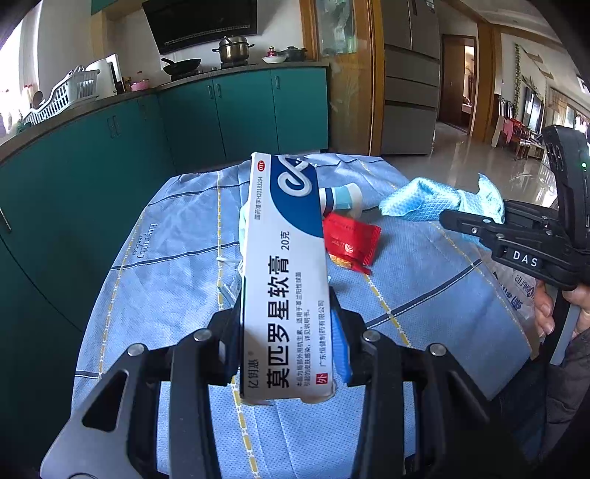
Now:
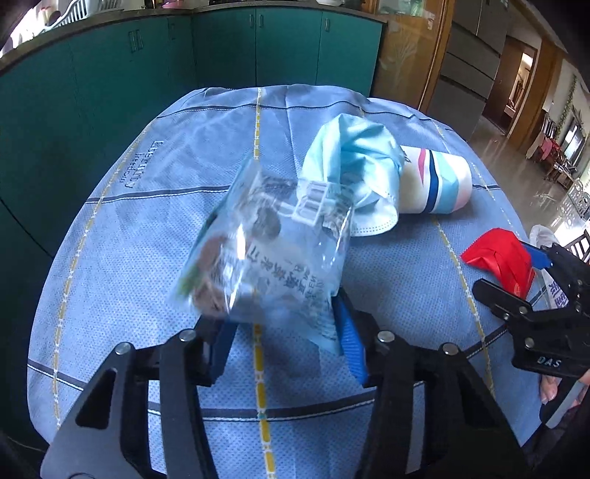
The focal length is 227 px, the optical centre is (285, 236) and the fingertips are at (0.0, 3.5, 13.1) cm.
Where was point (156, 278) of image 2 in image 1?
[168, 306]
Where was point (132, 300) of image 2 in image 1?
[155, 320]
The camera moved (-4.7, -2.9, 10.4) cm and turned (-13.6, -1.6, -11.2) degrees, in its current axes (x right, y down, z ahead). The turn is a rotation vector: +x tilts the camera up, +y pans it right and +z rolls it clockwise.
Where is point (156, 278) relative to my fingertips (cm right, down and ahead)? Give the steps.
Same point in image 1: (168, 306)
Lens distortion: too large to triangulate
Depth by eye ~ 12.8 cm
Right of the camera ~ -8.4 cm
Down from the camera ~ 2.7 cm
From the fingertips = (right, down, depth) - fingertips = (-8.4, 2.7, 12.8) - (0.0, 3.5, 13.1) = (-8.4, -0.8, -0.3) cm
Between the fingers? no
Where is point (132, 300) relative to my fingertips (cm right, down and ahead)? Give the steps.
Same point in image 1: (155, 320)
Lens distortion: large, but it has little effect on this depth
Without the rotation = (155, 320) rotated by (13.6, 1.6, 11.2) degrees = (161, 238)
Shift in y = 238 - 300 = -62 px
Pixels from centre = 238 - 236 = 2 px
Depth = (focal length * move down - pixels from centre * move ahead) / shift = (227 * (-2.9) - 2 * 10.4) / (-62) = (-658.3 - 20.8) / (-62) = -679.1 / (-62) = 11.0 cm
Right of the camera ~ -9.2 cm
Down from the camera ~ 3.9 cm
From the fingertips = (right, down, depth) - fingertips = (-9.2, 3.9, 11.0) - (0.0, 3.5, 13.1) = (-9.2, 0.4, -2.1) cm
Between the fingers? no
